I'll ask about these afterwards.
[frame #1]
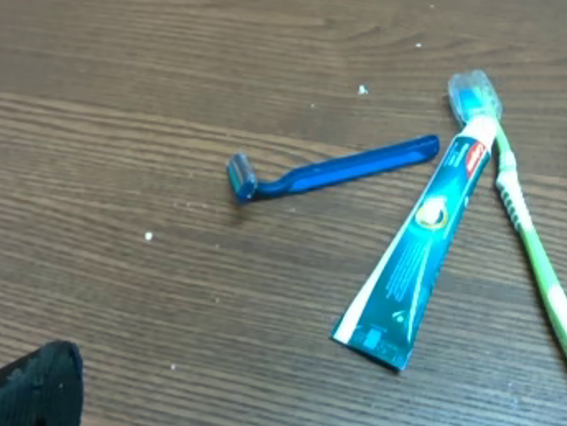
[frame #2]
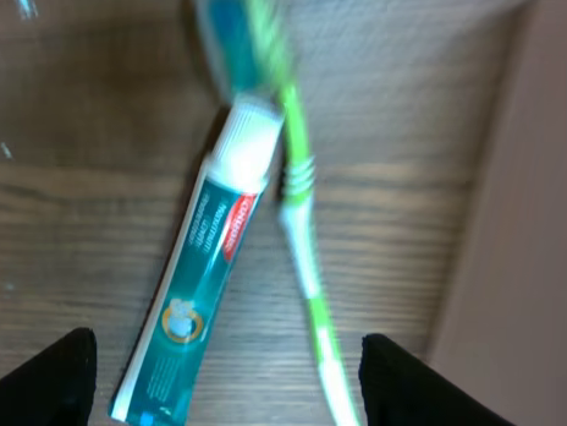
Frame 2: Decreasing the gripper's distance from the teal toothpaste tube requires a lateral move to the left.
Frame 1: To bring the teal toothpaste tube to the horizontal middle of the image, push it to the left.
